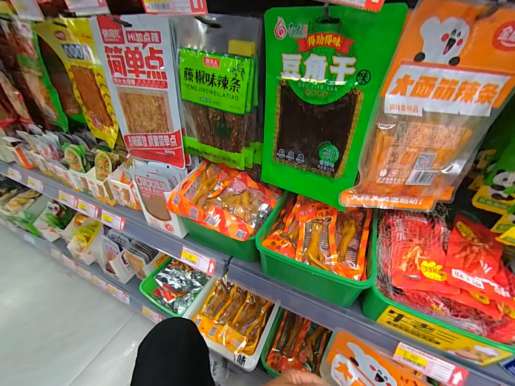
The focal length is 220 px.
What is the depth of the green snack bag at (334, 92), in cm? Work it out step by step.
Endpoints: (399, 2), (336, 207)
True span ≈ 32.3 cm
Span in the image = √((399 - 336)² + (207 - 2)²) = 214 px
Distance = focal length · true span / span in the image = 220 · 32.3 / 214 = 33.2 cm
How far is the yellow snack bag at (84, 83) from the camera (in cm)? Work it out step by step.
Endpoints: (44, 21), (114, 147)
True span ≈ 32.5 cm
Span in the image = √((114 - 44)² + (147 - 21)²) = 144 px
Distance = focal length · true span / span in the image = 220 · 32.5 / 144 = 49.7 cm
